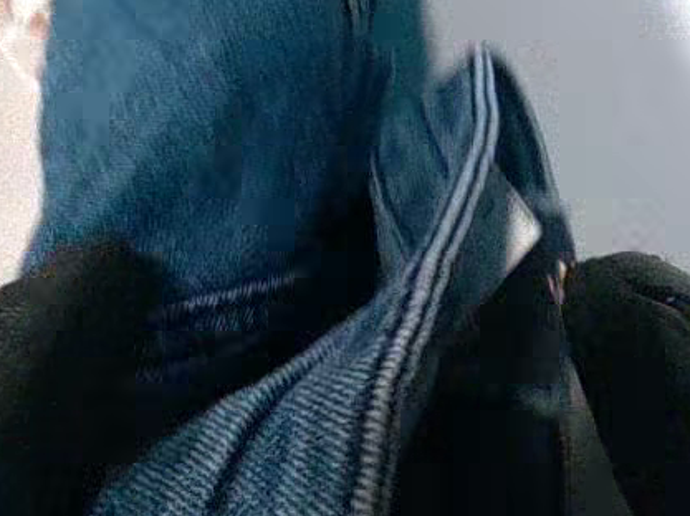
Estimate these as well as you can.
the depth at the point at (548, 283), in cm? It's 11 cm away.
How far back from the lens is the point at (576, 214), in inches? About 5 in.
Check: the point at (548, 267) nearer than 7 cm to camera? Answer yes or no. no
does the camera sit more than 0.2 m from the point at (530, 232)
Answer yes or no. no
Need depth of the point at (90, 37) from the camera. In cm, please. That's 12 cm.
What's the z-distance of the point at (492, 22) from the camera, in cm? 15 cm, roughly.
